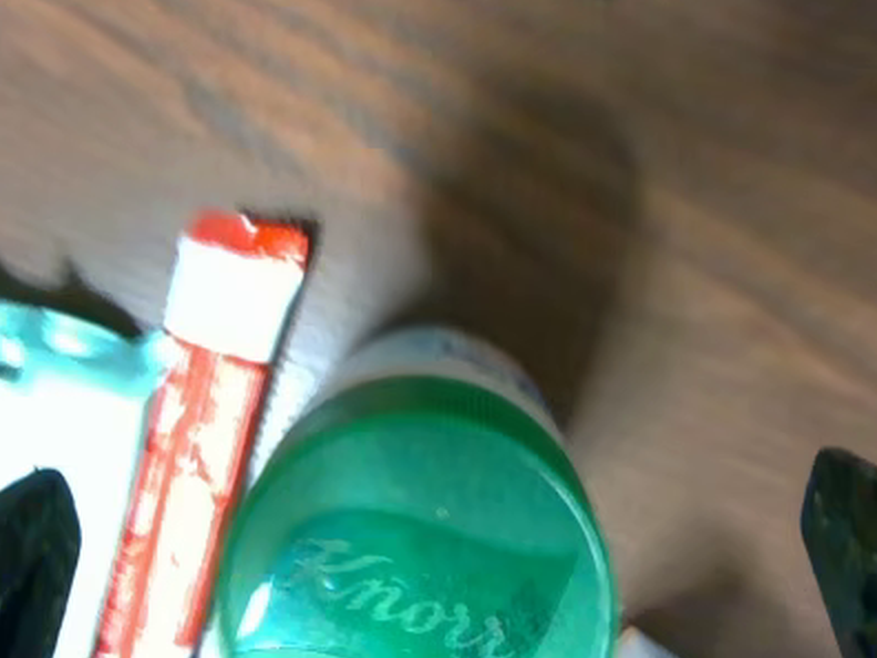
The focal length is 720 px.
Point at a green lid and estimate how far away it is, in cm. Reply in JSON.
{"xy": [415, 552], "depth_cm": 11.3}
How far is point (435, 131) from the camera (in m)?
0.194
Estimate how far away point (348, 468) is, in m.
0.115
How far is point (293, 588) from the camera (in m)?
0.113
